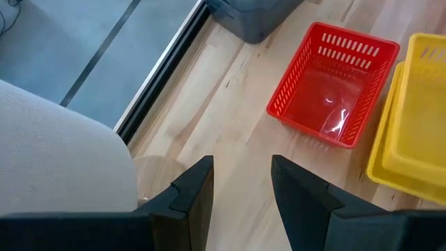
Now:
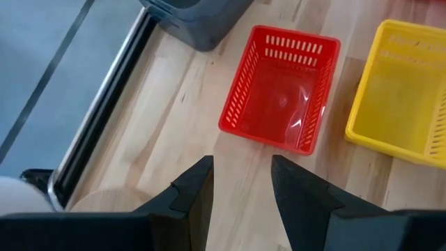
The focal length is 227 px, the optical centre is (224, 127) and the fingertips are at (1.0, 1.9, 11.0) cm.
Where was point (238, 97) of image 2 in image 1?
[287, 87]
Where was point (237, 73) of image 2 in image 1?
[290, 65]
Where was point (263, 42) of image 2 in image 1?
[318, 39]
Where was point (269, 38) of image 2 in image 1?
[325, 36]
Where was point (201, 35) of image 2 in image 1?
[252, 27]
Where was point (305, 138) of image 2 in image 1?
[348, 134]
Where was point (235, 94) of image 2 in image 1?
[285, 84]
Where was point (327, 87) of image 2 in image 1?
[378, 90]
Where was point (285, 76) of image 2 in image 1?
[334, 75]
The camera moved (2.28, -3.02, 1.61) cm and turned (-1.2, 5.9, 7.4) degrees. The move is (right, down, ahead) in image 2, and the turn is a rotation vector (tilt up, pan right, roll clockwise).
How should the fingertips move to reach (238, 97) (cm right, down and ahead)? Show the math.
In image 1: (287, 87)
Lens distortion: small
Without the rotation = (287, 87) rotated by (1.2, -5.9, -7.4) degrees = (257, 77)
Disparity in y = 77 − 97 = -20 px
Pixels from centre = 77 − 127 = -50 px
Depth = (focal length × move down − pixels from centre × move ahead) ÷ disparity = (227 × (-3.02) − (-50) × 1.61) ÷ (-20) = (-685.54 − (-80.5)) ÷ (-20) = -605.04 ÷ (-20) = 30.3 cm
Right of the camera = (x − centre x) × depth ÷ focal length = (238 − 224) × 30.3 ÷ 227 = 1.9 cm
Down from the camera = (y − centre y) × depth ÷ focal length = (97 − 127) × 30.3 ÷ 227 = -4.0 cm
From the fingertips = (right, down, depth) − fingertips = (1.9, -4.0, 30.3) − (1.0, 1.9, 11.0) = (0.9, -5.9, 19.3) cm
Would the fingertips close on that exact spot? no
